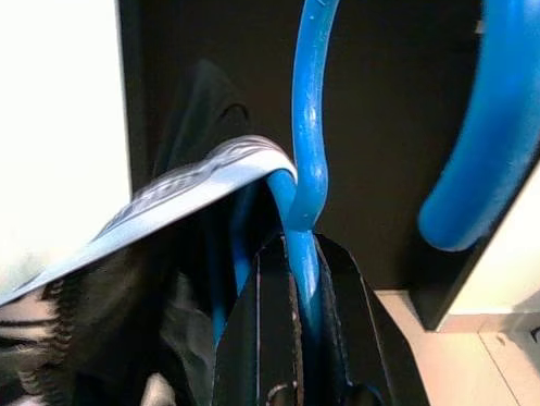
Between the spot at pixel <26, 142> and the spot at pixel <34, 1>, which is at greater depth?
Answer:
Looks like the spot at pixel <26, 142>.
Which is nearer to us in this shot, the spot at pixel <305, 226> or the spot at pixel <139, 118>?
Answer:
The spot at pixel <305, 226>, I think.
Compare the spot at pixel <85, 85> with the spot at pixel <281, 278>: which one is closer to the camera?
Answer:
the spot at pixel <281, 278>
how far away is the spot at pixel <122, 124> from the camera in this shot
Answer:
Roughly 72.2 centimeters from the viewpoint.
